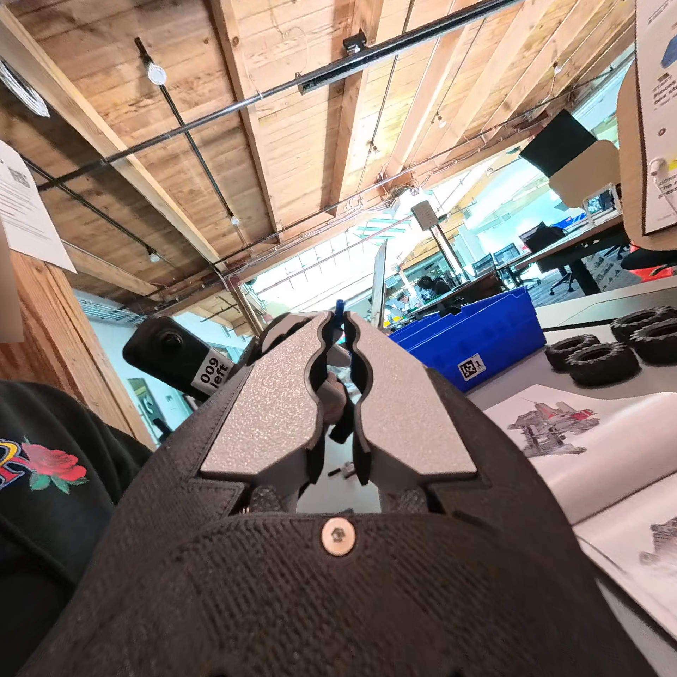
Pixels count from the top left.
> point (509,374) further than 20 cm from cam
yep
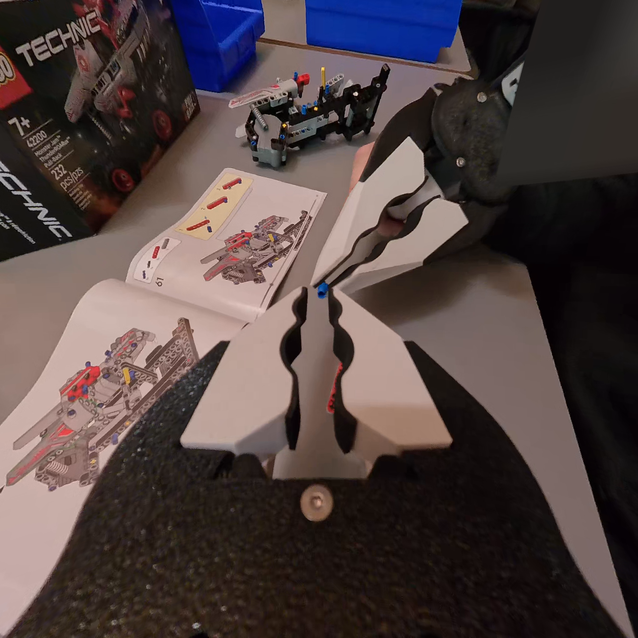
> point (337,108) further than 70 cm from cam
nope
